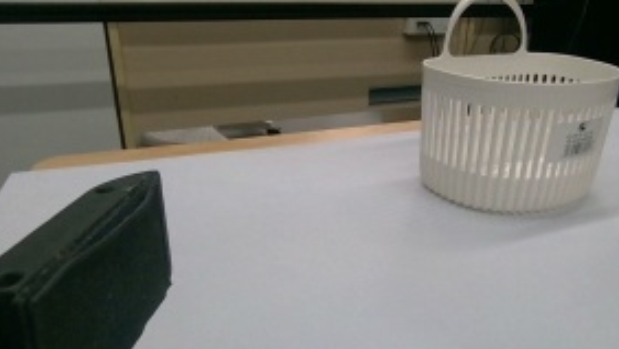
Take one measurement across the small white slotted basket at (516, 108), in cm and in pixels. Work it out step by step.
True size: about 13.9 cm
Opposite edges: (423, 81), (605, 134)
Size in pixels = sqrt((605 - 423)^2 + (134 - 81)^2) = 190 px
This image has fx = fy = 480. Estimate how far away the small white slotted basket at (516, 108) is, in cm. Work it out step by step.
Depth = focal length * true size / size in pixels = 480 * 13.9 / 190 = 35.1 cm
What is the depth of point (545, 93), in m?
0.318
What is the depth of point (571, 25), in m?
1.302
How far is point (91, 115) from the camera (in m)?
1.328
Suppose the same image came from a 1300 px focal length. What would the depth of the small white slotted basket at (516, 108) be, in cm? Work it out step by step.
Depth = focal length * true size / size in pixels = 1300 * 13.9 / 190 = 95.1 cm
